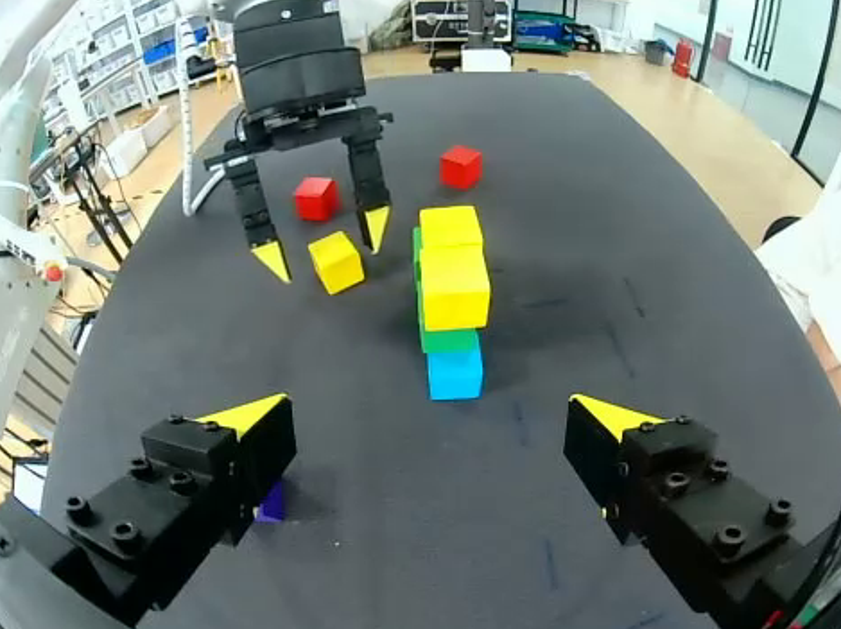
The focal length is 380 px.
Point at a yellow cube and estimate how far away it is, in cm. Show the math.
Pixel: (334, 255)
Endpoints: (324, 236), (349, 286)
Span in pixels = √((349 − 324)² + (286 − 236)²) = 56 px
Physical span ≈ 4.2 cm
Depth = focal length × physical span / span in pixels = 380 × 4.2 / 56 = 28.5 cm
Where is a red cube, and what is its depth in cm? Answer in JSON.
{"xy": [461, 165], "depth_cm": 35.5}
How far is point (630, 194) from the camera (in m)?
0.362
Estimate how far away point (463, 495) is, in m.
0.178
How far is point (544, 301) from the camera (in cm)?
27.1
